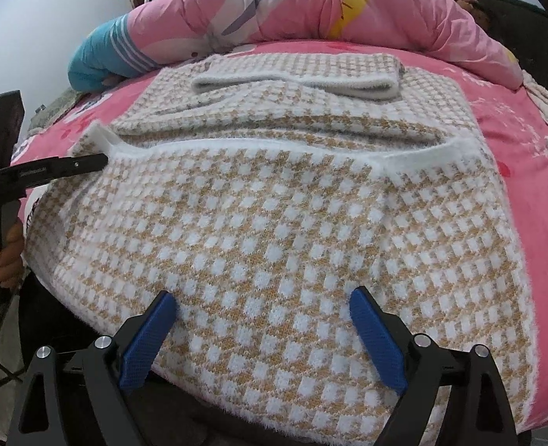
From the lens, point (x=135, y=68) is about 557mm away.
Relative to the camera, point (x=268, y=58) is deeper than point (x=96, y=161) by 67mm.
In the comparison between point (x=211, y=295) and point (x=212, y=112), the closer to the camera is point (x=211, y=295).
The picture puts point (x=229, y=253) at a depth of 120mm.
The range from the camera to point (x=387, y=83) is 186mm.
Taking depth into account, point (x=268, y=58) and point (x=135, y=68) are 597mm apart.
